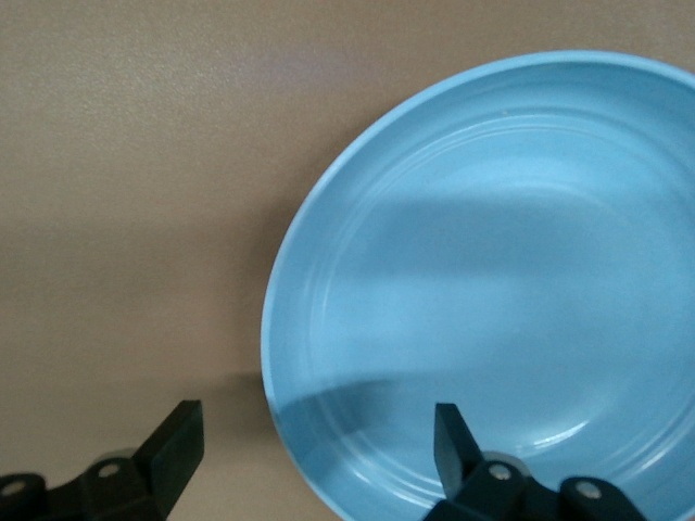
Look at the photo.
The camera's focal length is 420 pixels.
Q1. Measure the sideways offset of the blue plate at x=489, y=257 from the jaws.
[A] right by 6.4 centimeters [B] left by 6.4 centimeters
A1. [A]

